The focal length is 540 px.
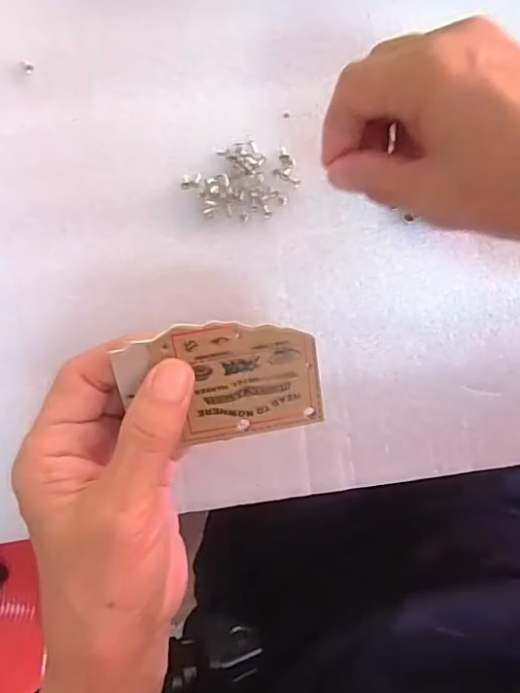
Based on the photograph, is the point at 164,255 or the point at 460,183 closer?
the point at 460,183

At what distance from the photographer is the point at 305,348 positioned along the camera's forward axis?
23.7 cm

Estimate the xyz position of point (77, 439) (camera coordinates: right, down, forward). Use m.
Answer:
(-0.071, 0.037, 0.225)

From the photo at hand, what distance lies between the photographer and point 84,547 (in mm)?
205

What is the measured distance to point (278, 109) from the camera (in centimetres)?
30.5

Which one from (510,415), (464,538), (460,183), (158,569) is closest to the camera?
(460,183)

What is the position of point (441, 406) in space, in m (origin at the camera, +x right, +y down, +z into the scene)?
(0.100, 0.033, 0.286)

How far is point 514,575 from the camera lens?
1.006 feet

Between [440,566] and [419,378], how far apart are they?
0.393 ft

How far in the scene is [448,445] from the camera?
0.28 metres

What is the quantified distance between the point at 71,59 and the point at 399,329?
23.3 cm

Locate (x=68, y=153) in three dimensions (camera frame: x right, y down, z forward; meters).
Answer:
(-0.102, -0.105, 0.307)

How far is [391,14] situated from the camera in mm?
304

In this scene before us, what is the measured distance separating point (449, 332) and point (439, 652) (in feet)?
0.54

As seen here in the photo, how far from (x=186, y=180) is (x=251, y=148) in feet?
0.13

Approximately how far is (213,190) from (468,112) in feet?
0.50

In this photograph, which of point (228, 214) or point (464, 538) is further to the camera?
point (464, 538)

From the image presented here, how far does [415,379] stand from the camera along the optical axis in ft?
0.94

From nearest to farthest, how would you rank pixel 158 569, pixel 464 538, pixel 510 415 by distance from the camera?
pixel 158 569
pixel 510 415
pixel 464 538

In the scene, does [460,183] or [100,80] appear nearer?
[460,183]

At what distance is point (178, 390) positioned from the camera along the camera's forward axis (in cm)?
22.2

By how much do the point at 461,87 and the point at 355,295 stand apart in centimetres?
13.0

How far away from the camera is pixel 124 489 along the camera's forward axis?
0.21 meters
